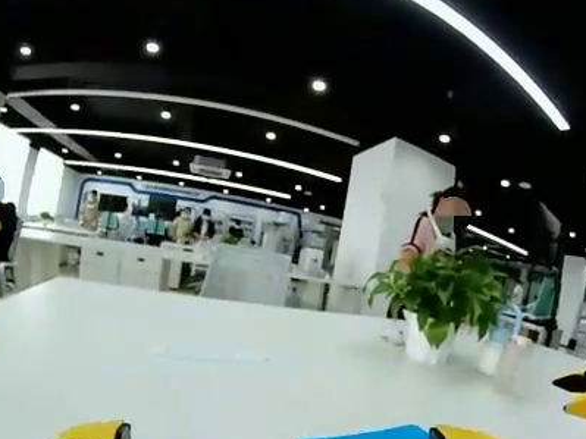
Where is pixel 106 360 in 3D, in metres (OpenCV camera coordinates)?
(-0.313, 0.221, 0.407)

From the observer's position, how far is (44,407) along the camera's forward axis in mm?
228

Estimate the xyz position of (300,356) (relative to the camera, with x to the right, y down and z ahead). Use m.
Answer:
(0.018, 0.304, 0.644)

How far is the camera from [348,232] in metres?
3.66

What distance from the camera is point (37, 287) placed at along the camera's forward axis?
2.278ft

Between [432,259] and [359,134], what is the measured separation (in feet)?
10.44

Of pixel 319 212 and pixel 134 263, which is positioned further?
pixel 319 212

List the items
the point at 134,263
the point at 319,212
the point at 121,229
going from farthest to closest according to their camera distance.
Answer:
the point at 319,212 → the point at 121,229 → the point at 134,263

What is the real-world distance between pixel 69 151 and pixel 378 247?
18.128ft

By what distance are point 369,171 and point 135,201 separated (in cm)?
383.6

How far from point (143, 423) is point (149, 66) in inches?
130.64

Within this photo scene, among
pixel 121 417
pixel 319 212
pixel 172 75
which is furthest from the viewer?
pixel 319 212

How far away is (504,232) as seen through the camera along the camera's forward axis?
470.2 centimetres

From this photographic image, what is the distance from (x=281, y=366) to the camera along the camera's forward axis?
564 millimetres

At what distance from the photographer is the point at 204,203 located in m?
5.13

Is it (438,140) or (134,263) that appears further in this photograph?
(438,140)

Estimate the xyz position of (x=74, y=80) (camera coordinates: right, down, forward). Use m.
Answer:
(-2.433, -1.760, 2.653)

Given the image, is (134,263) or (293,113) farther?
(293,113)

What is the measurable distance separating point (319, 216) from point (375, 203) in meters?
2.14

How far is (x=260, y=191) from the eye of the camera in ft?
17.59

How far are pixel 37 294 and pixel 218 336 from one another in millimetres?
552

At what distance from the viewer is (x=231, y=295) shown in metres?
1.71

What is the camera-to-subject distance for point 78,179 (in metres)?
4.95
